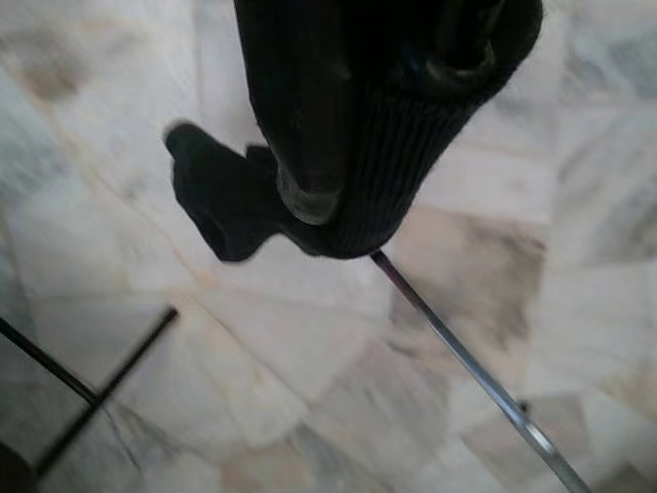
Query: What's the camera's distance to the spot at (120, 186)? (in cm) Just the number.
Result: 62.8
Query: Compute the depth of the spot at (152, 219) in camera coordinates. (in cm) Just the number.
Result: 65.0
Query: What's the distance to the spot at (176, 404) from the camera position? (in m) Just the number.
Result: 0.780
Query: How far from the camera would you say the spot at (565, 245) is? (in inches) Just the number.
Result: 30.9
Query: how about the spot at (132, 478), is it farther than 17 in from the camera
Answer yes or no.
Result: yes
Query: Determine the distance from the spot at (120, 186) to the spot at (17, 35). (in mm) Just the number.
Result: 226
